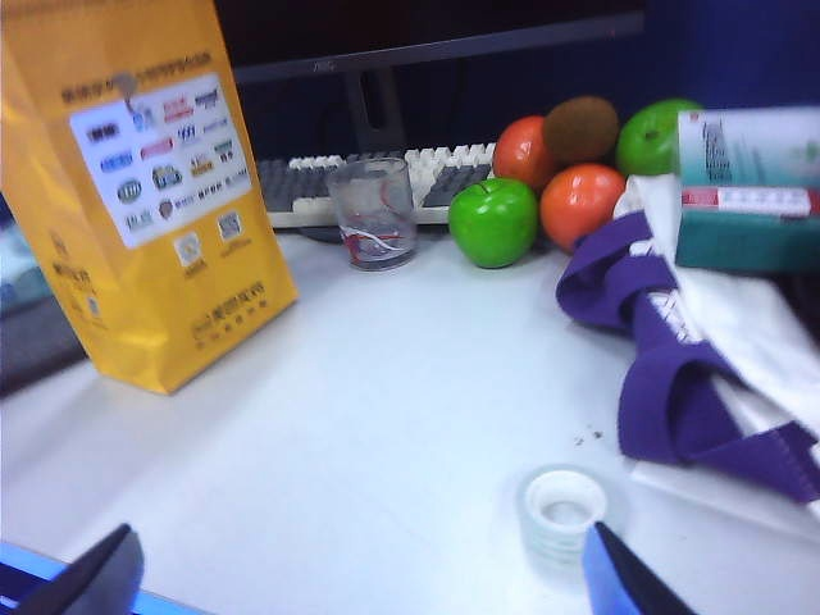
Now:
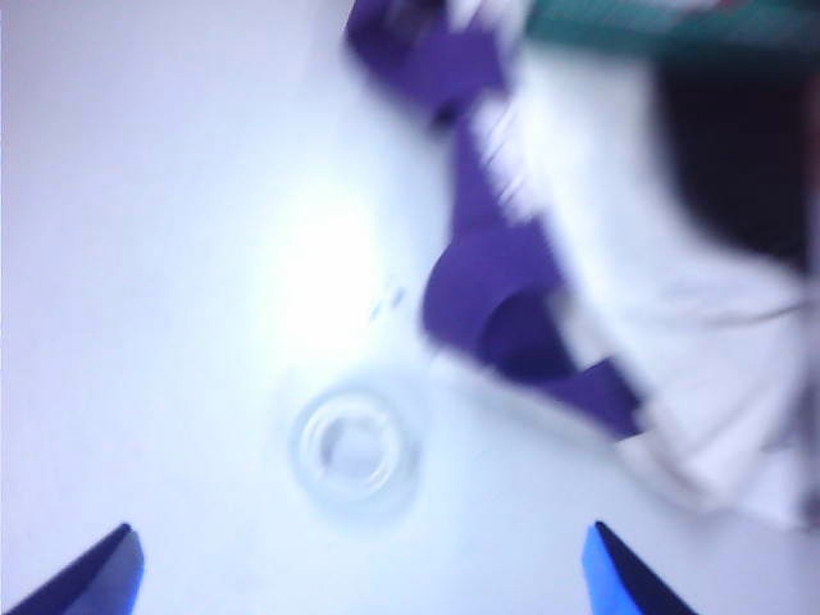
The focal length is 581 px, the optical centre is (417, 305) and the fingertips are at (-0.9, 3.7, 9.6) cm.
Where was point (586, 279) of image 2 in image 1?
[746, 370]
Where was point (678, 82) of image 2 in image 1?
[796, 285]
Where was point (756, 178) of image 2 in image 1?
out of view
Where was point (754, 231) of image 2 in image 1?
out of view
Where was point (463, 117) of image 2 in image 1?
[641, 302]
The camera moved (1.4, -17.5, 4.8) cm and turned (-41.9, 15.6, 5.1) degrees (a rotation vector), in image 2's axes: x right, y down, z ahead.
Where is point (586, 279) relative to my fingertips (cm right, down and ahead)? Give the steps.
In image 1: (746, 370)
Lens distortion: small
Without the rotation = (746, 370) rotated by (41.9, -15.6, -5.1) degrees = (588, -119)
Shift in y = -119 − 279 = -398 px
Pixels from centre = -119 − 305 = -424 px
Depth = (focal length × move down − pixels from centre × move ahead) / shift = (581 × (-17.5) − (-424) × 4.8) / (-398) = (-10167.5 − (-2035.2)) / (-398) = -8132.3 / (-398) = 20.4 cm
Right of the camera = (x − centre x) × depth / focal length = (586 − 417) × 20.4 / 581 = 5.9 cm
Down from the camera = (y − centre y) × depth / focal length = (279 − 305) × 20.4 / 581 = -0.9 cm
From the fingertips = (right, down, depth) − fingertips = (5.9, -0.9, 20.4) − (-0.9, 3.7, 9.6) = (6.8, -4.6, 10.8) cm
Between the fingers? no
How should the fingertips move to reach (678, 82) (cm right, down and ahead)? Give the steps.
In image 1: (796, 285)
Lens distortion: small
Without the rotation = (796, 285) rotated by (41.9, -15.6, -5.1) degrees = (664, -247)
Shift in y = -247 − 82 = -329 px
Pixels from centre = -247 − 305 = -552 px
Depth = (focal length × move down − pixels from centre × move ahead) / shift = (581 × (-17.5) − (-552) × 4.8) / (-329) = (-10167.5 − (-2649.6)) / (-329) = -7517.9 / (-329) = 22.9 cm
Right of the camera = (x − centre x) × depth / focal length = (678 − 417) × 22.9 / 581 = 10.3 cm
Down from the camera = (y − centre y) × depth / focal length = (82 − 305) × 22.9 / 581 = -8.8 cm
From the fingertips = (right, down, depth) − fingertips = (10.3, -8.8, 22.9) − (-0.9, 3.7, 9.6) = (11.2, -12.5, 13.3) cm
Between the fingers? no
